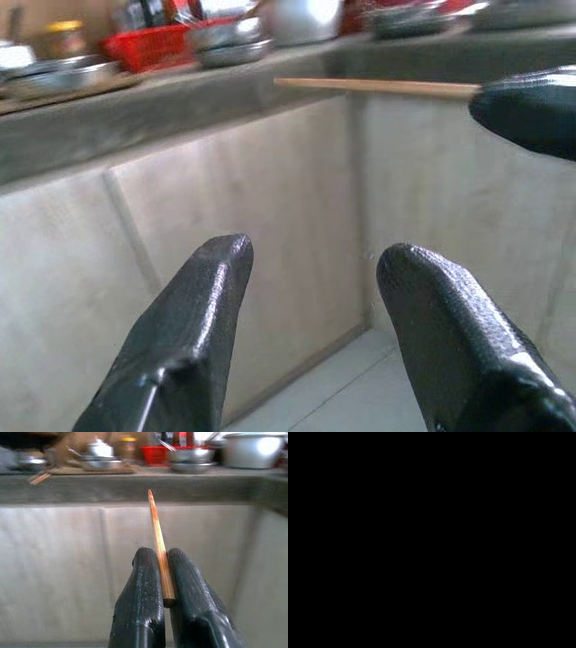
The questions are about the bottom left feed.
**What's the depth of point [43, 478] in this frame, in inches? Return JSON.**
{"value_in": 21.2}

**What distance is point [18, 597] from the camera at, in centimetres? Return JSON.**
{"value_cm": 77.6}

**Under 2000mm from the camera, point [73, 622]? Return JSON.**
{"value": true}

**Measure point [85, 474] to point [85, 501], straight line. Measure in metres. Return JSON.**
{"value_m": 0.078}

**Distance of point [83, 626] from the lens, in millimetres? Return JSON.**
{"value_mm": 857}

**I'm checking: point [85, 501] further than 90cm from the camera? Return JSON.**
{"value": false}

